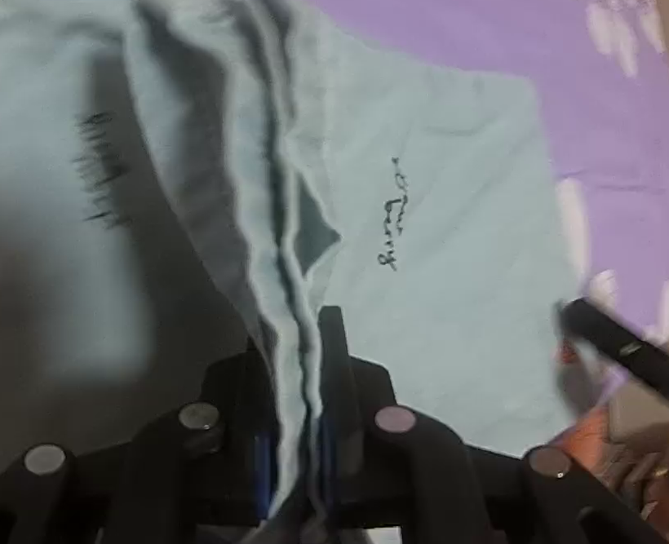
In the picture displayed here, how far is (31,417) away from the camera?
0.107 metres

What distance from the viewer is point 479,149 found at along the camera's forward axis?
0.743ft

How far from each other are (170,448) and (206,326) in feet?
0.219

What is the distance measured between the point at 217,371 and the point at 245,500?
3.4 cm

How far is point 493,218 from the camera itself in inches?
8.97

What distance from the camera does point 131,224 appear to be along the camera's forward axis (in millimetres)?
131

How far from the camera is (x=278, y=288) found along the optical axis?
9.8 centimetres

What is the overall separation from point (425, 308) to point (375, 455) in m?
0.117

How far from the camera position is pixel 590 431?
14.40 inches

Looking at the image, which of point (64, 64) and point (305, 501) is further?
point (64, 64)

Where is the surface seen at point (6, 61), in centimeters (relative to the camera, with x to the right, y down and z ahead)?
(-9.1, -5.6, 10.9)

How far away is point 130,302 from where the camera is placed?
128 mm

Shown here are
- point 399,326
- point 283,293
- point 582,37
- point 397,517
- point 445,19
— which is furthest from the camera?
point 582,37

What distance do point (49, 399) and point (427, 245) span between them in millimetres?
144

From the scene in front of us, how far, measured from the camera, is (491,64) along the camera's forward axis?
0.907ft

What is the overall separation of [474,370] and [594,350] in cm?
6.4

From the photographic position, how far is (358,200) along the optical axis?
0.175 metres

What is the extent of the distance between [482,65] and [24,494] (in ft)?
0.960

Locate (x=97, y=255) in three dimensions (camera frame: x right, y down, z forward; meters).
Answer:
(-0.063, -0.003, 0.124)

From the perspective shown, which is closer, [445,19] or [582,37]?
[445,19]

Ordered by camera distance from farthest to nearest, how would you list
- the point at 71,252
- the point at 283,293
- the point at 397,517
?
the point at 71,252 > the point at 283,293 > the point at 397,517

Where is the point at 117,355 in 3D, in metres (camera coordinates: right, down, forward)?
(-0.057, 0.024, 0.123)

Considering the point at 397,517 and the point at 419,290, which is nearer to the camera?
the point at 397,517
